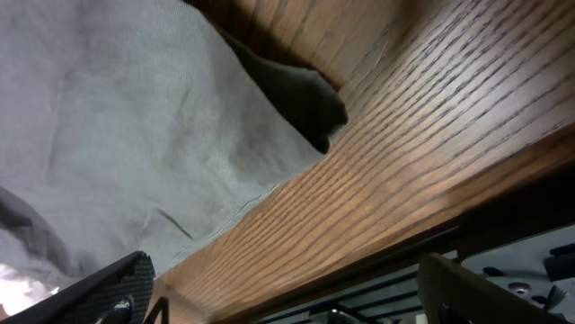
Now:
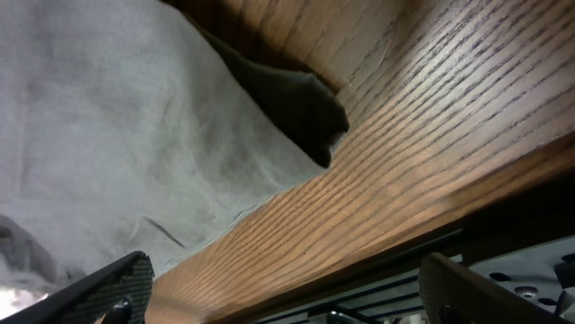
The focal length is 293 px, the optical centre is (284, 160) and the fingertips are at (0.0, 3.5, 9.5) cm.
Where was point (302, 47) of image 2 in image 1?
[307, 46]
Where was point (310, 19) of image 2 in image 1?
[314, 21]
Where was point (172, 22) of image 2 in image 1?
[193, 20]
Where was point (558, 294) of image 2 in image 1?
[548, 290]
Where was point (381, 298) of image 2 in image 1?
[381, 296]
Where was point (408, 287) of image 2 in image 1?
[407, 285]
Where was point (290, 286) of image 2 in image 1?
[293, 285]
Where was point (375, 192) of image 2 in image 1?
[375, 187]
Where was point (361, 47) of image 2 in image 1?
[360, 47]
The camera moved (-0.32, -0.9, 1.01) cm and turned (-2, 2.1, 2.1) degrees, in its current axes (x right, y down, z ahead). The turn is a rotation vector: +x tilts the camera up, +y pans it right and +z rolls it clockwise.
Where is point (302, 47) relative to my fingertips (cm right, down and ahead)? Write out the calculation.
In image 1: (307, 46)
Lens distortion: small, but there's too little parallax to triangulate reliably
Depth: about 10.6 cm
Right of the camera = (x - centre x) * depth / focal length = (302 - 284) * 10.6 / 293 = 0.7 cm
Down from the camera = (y - centre y) * depth / focal length = (47 - 160) * 10.6 / 293 = -4.1 cm
From the fingertips = (right, down, depth) - fingertips = (0.7, -4.1, 10.6) - (0.0, 3.5, 9.5) = (0.7, -7.6, 1.1) cm
Between the fingers? no
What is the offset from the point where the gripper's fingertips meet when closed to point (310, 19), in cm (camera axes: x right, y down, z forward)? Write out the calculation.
In image 1: (314, 21)
Lens distortion: small, but there's too little parallax to triangulate reliably
Depth: about 9.8 cm
Right of the camera = (x - centre x) * depth / focal length = (310 - 284) * 9.8 / 293 = 0.9 cm
Down from the camera = (y - centre y) * depth / focal length = (19 - 160) * 9.8 / 293 = -4.7 cm
From the fingertips = (right, down, depth) - fingertips = (0.9, -4.7, 9.8) - (0.0, 3.5, 9.5) = (0.9, -8.2, 0.3) cm
Between the fingers? no
